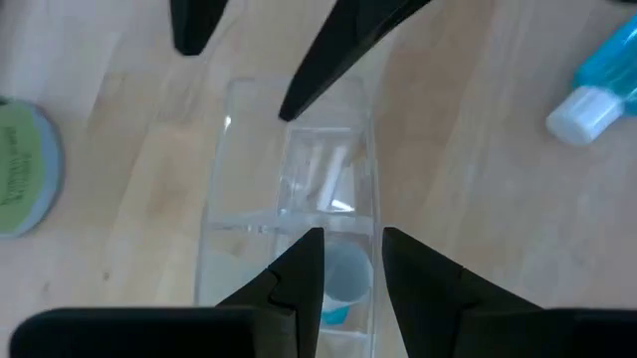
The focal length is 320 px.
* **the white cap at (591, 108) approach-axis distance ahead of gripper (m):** 0.057
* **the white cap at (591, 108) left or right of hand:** right
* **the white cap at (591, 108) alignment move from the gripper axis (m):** right 0.117; up 0.037
